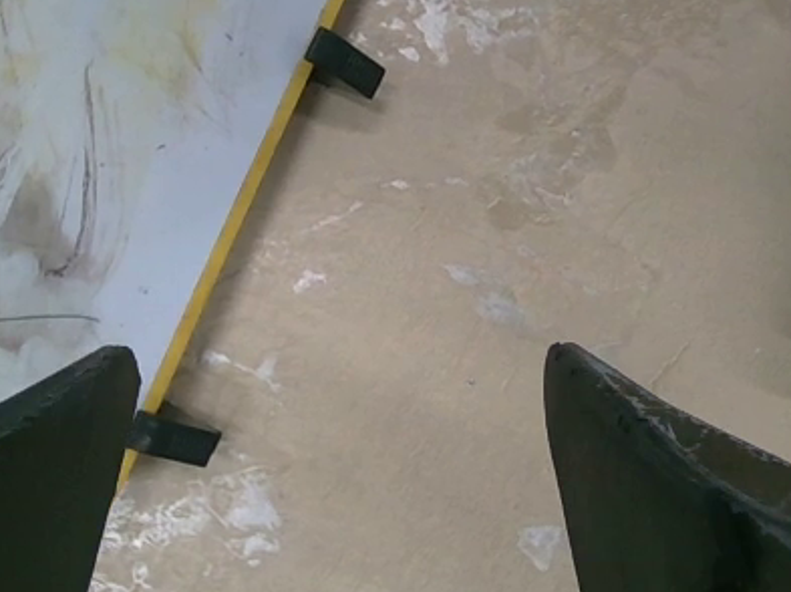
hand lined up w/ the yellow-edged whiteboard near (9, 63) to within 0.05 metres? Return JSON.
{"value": false}
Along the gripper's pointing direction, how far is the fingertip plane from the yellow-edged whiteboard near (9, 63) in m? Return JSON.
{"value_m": 0.116}
